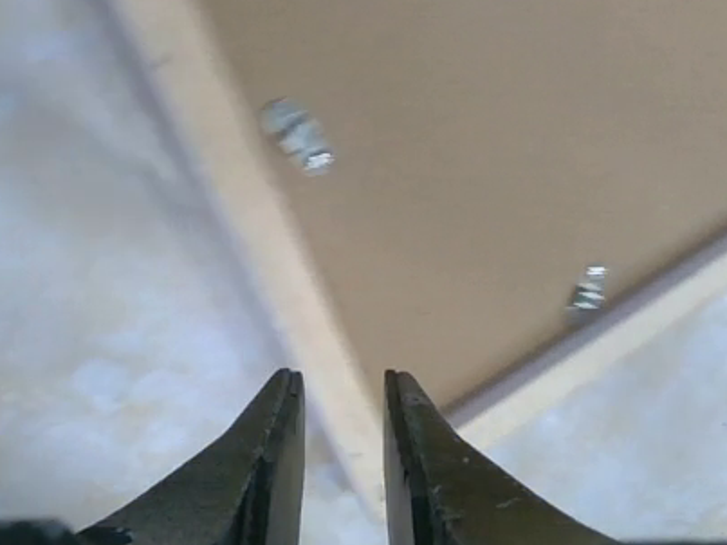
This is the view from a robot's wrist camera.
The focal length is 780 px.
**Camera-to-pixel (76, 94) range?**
0.184 m

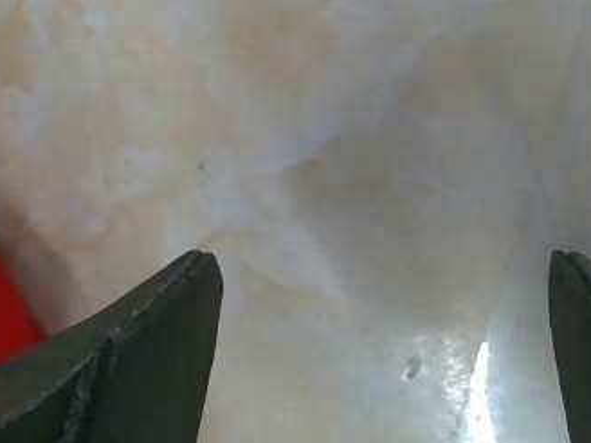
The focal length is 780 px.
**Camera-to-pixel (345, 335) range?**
0.175 m

